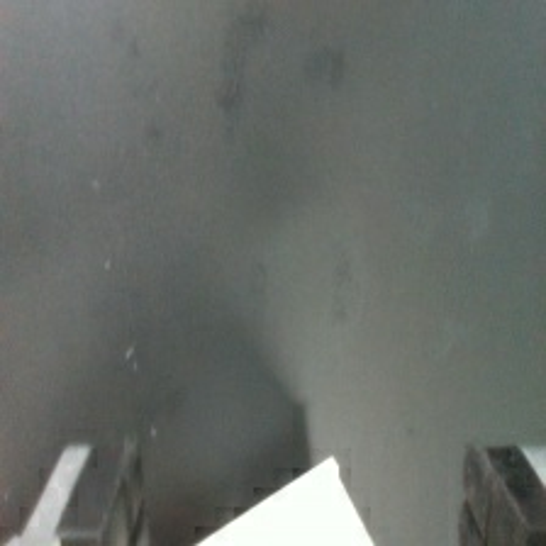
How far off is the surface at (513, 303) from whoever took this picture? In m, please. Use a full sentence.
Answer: Looking through the camera, the surface at (513, 303) is about 0.164 m away.
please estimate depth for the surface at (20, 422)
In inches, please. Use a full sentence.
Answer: Seen from the camera, the surface at (20, 422) lies at a depth of 4.0 in.
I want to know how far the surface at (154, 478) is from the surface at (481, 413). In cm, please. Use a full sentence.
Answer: The distance from the surface at (154, 478) to the surface at (481, 413) is 13.1 cm.
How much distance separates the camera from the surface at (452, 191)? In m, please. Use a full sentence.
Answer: From the lens, the surface at (452, 191) is about 0.147 m away.
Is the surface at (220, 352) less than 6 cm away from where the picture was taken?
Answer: no
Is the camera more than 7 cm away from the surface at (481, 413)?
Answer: yes
